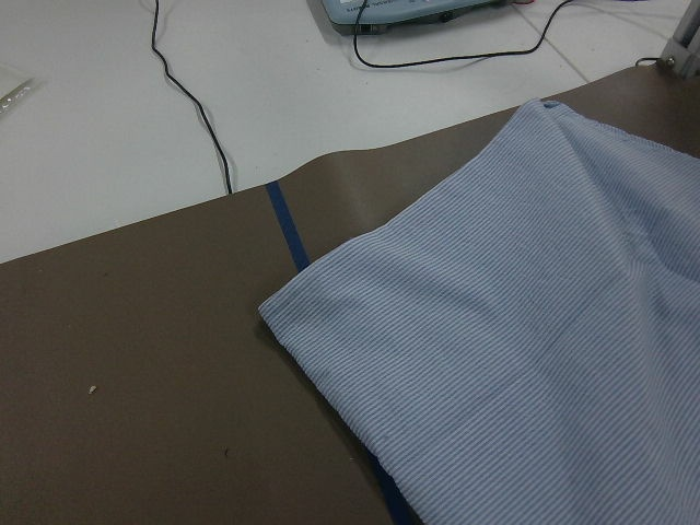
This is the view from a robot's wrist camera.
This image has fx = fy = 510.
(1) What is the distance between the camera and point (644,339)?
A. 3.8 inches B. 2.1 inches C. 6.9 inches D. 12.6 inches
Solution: D. 12.6 inches
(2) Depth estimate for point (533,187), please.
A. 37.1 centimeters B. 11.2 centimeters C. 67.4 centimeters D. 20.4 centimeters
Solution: A. 37.1 centimeters
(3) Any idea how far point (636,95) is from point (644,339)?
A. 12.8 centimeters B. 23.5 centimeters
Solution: B. 23.5 centimeters
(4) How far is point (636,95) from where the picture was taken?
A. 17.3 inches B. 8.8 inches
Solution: A. 17.3 inches
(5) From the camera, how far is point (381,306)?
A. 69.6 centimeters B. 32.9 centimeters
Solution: B. 32.9 centimeters
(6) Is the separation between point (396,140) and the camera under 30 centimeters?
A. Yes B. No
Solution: B. No
